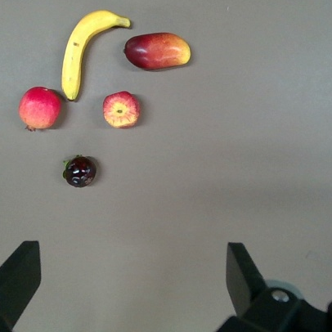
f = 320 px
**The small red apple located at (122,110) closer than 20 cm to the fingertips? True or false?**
False.

